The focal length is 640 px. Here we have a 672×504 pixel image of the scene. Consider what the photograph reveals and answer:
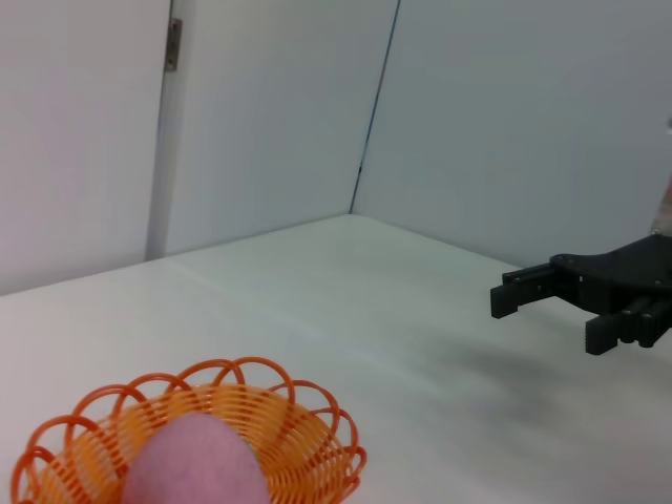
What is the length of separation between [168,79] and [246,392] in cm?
34.0

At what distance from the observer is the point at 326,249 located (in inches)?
30.86

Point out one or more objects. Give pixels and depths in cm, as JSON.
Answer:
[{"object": "table", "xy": [352, 278], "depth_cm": 70.1}]

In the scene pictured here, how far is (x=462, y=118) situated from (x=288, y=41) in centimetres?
29.9

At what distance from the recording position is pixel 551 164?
0.848m

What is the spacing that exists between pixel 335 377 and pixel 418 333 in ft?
0.452

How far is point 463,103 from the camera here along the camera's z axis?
2.887 feet

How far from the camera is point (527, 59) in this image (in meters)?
0.833

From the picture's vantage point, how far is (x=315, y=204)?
0.873m

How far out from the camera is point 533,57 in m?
0.830

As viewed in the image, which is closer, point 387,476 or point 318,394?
point 387,476

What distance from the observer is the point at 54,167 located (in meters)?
0.502

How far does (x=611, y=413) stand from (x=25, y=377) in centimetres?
43.9

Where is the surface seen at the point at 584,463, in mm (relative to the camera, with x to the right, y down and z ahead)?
(176, 144, 444)

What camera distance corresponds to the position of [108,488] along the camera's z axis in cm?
27.1

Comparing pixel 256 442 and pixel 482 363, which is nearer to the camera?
pixel 256 442

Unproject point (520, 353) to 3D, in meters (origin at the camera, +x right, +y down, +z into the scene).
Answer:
(0.179, 0.093, 0.602)

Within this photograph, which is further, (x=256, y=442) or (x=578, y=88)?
(x=578, y=88)
